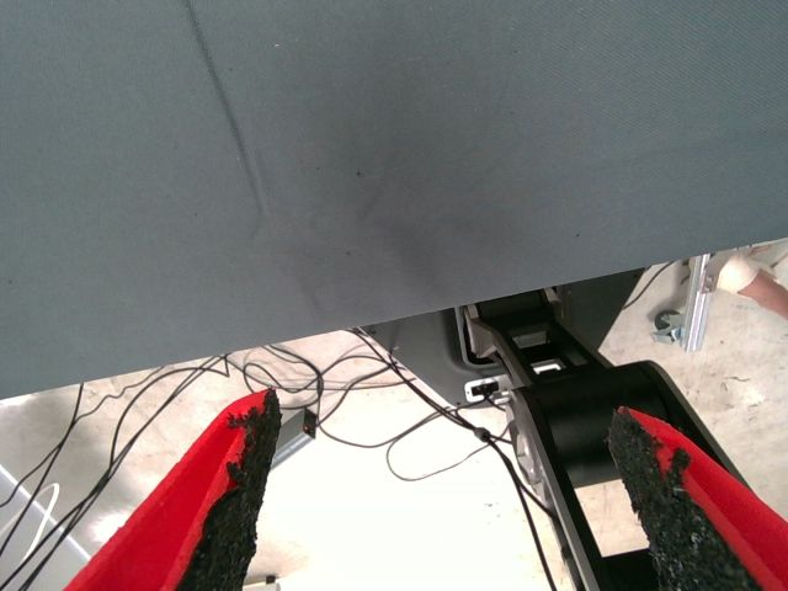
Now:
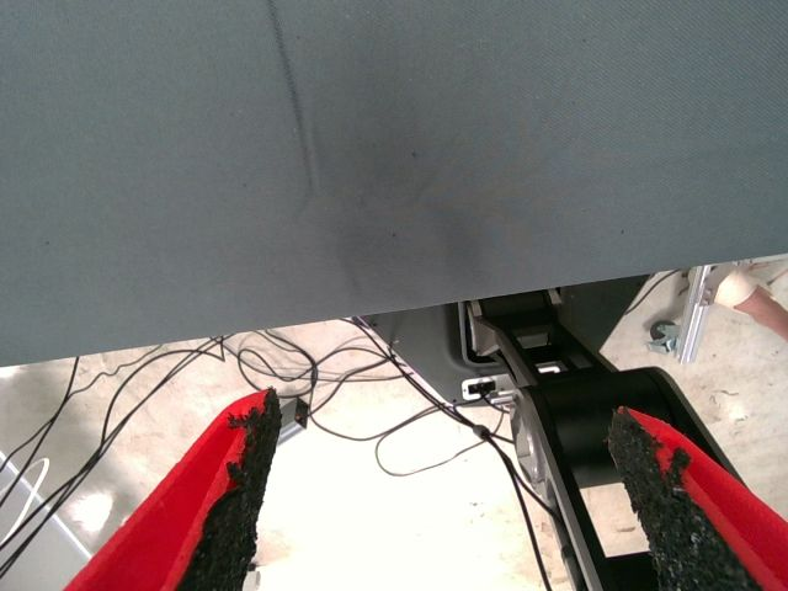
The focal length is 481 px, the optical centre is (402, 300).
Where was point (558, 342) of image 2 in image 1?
[556, 340]
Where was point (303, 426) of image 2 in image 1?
[312, 436]
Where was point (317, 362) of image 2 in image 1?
[321, 372]
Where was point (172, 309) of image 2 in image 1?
[139, 338]
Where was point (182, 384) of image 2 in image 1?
[190, 401]
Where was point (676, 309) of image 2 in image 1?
[679, 298]
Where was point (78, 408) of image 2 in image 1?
[89, 430]
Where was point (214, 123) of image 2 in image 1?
[159, 157]
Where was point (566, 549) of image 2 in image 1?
[565, 550]
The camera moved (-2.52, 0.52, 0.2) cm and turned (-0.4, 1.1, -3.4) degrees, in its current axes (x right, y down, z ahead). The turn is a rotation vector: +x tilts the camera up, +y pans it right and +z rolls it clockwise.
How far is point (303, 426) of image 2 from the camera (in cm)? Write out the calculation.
Match in image 1: (312, 436)
Lens distortion: small
Without the rotation = (312, 436) rotated by (0.4, -1.1, 3.4) degrees = (295, 427)
Disparity in x = 295 − 303 = -8 px, too small to triangulate
Depth by eye ≈ 139.8 cm
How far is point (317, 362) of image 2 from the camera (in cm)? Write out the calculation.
Match in image 1: (321, 372)
Lens distortion: small
Without the rotation = (321, 372) rotated by (0.4, -1.1, 3.4) degrees = (308, 364)
Disparity in x = 308 − 317 = -9 px, too small to triangulate
Depth by eye ≈ 138.9 cm
